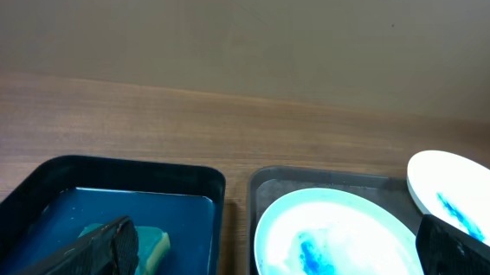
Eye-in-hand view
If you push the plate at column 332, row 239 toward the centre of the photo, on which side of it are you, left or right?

Right.

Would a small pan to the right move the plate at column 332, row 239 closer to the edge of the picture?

No.

